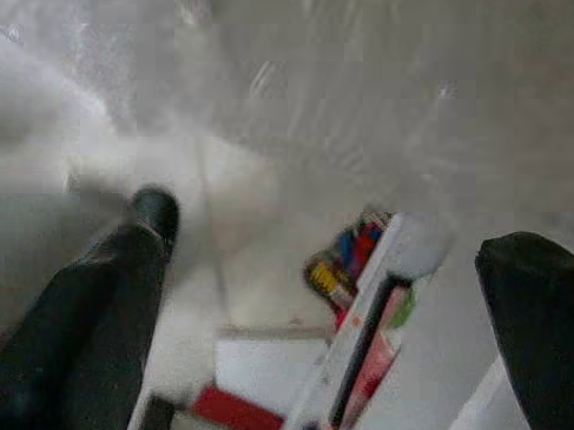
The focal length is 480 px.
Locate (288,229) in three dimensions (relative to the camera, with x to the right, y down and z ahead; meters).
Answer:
(0.001, 0.019, 0.627)

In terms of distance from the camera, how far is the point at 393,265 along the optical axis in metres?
0.619

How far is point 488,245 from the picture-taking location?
100mm

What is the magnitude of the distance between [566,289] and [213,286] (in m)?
0.590

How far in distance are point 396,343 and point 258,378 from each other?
0.197 meters

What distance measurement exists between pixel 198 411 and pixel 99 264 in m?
0.666

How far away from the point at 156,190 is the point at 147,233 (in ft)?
1.787

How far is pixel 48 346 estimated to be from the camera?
60 millimetres

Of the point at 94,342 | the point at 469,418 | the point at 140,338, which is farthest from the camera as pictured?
the point at 469,418

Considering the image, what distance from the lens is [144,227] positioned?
97mm

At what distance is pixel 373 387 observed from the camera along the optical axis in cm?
63.2

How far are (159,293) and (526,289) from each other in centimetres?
7.0

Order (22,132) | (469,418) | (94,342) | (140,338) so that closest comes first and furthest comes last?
(94,342) < (140,338) < (469,418) < (22,132)

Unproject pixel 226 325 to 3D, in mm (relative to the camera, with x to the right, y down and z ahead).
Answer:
(-82, 150, 645)

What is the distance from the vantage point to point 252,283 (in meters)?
0.640

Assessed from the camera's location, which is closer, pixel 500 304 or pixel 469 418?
pixel 500 304

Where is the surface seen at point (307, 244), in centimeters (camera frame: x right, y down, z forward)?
(2.6, 4.0, 63.9)

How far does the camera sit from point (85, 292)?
0.225 ft

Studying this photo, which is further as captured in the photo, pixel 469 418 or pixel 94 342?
pixel 469 418

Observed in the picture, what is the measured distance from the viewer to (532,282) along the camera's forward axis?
8.2 cm

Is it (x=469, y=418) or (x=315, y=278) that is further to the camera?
(x=315, y=278)

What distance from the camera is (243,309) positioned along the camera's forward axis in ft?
2.114

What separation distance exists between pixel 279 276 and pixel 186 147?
8.07 inches
